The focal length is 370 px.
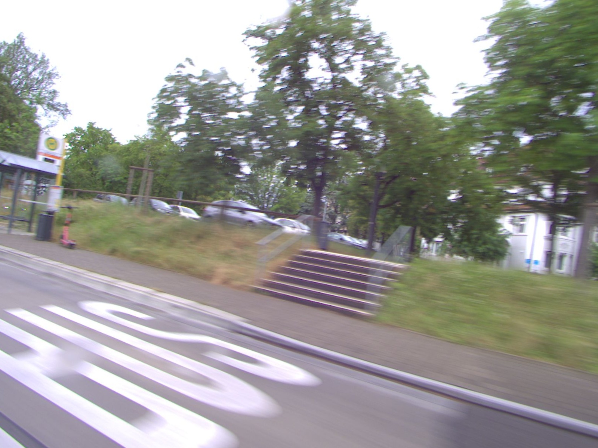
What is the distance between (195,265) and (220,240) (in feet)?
4.95

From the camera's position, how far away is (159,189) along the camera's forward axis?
45715 mm

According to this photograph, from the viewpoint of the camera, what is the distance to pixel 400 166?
1782 centimetres

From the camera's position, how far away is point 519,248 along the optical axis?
39.3 metres

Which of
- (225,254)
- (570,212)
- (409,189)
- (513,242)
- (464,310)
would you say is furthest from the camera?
(513,242)

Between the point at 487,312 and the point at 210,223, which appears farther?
the point at 210,223

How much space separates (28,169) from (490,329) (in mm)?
14783

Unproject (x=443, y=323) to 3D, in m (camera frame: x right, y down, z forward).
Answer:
(2.59, 1.72, 6.64)

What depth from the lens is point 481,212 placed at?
21.6m

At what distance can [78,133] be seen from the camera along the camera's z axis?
57.0 m

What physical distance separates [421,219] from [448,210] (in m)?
3.93

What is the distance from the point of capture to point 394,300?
24.0ft

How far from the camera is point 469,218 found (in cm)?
2208

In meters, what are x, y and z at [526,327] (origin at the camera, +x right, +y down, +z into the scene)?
(3.89, 1.72, 6.38)

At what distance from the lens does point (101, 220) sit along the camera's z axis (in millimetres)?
12971

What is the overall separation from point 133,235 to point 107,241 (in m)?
0.82

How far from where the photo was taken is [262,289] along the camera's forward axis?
7.99m

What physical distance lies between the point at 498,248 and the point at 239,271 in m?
35.4

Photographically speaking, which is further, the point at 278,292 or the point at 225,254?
the point at 225,254

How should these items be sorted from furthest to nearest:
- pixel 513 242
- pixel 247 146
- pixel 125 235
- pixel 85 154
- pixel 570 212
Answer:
1. pixel 85 154
2. pixel 513 242
3. pixel 570 212
4. pixel 125 235
5. pixel 247 146

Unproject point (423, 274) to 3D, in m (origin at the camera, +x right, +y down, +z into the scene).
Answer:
(2.75, 1.07, 8.22)

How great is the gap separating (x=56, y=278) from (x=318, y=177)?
1054cm
